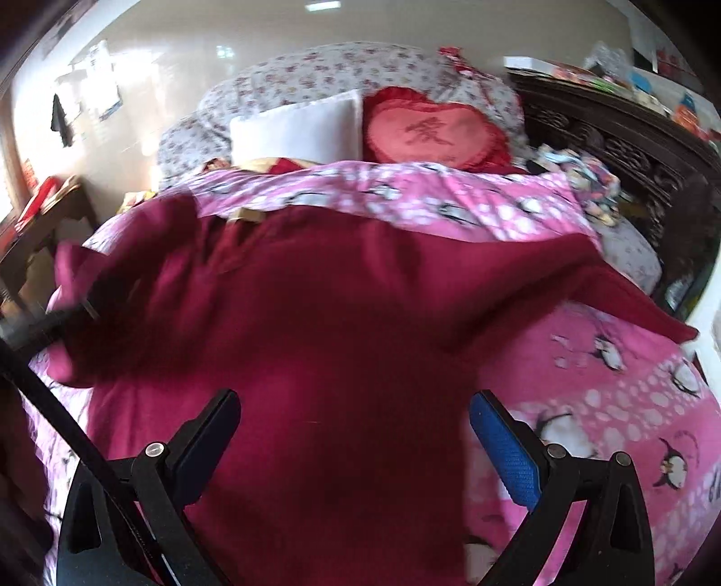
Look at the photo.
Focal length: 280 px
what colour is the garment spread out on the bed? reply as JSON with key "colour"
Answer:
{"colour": "maroon"}
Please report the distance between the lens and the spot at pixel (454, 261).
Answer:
about 210mm
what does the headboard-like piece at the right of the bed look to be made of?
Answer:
It looks like dark carved wood.
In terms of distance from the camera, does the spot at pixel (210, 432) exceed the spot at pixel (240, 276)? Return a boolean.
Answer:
false
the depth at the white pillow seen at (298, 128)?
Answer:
about 623mm
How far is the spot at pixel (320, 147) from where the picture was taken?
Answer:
about 632mm
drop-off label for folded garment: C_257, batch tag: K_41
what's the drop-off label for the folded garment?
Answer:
C_257
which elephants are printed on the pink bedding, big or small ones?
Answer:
They're penguins, not elephants.
